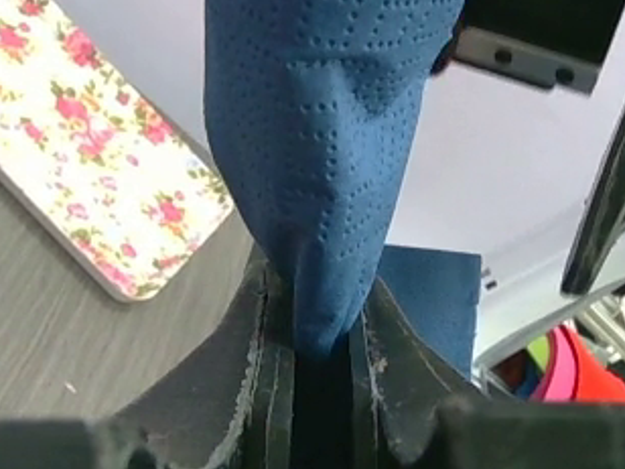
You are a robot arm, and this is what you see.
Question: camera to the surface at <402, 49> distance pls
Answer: Somewhere near 3.7 in.

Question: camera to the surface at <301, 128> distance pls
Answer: Somewhere near 3.8 in.

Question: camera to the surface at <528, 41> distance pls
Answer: Somewhere near 9.5 in.

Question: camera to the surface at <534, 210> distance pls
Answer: Somewhere near 34.0 in.

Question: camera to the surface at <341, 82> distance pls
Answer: Somewhere near 3.7 in.

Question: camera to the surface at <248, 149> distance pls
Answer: Somewhere near 4.0 in.

